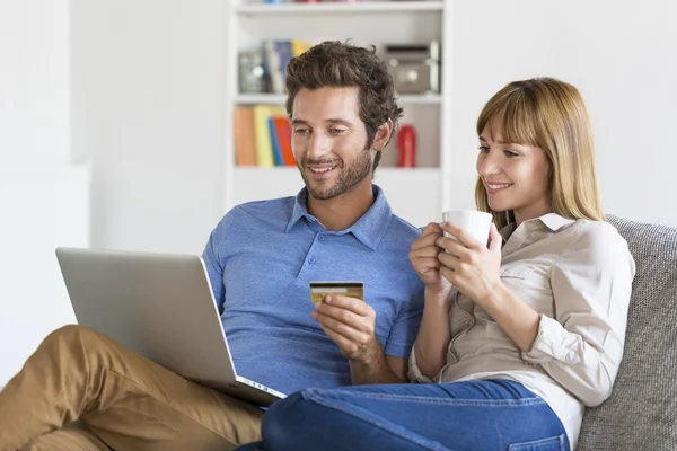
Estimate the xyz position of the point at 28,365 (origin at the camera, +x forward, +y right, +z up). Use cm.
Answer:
(169, -55, -25)

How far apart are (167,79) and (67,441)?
304 centimetres

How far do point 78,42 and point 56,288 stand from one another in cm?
140

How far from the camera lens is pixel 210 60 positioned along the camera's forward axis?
14.8 ft

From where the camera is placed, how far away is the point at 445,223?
1787 mm

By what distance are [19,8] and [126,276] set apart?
2658 millimetres

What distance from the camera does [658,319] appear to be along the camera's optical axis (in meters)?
1.77

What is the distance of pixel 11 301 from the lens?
11.5 feet

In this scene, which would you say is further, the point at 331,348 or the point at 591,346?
the point at 331,348

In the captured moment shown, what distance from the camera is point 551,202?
2004 millimetres

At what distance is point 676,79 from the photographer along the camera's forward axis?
163 inches

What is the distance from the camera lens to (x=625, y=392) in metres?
1.74

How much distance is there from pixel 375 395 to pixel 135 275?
0.49 metres

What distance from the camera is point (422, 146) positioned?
15.1 feet

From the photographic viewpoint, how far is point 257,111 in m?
4.47

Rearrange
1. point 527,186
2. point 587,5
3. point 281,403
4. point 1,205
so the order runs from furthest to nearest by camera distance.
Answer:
point 587,5
point 1,205
point 527,186
point 281,403

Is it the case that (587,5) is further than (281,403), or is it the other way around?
(587,5)

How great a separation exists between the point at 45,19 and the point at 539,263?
10.4ft

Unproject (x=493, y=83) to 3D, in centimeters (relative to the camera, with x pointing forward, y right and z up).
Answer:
(426, 69, 63)

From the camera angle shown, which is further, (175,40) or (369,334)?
(175,40)

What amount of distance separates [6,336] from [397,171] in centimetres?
183

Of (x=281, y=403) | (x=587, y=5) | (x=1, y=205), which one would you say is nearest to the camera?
(x=281, y=403)

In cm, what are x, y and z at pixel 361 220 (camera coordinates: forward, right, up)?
(217, 5, 1)
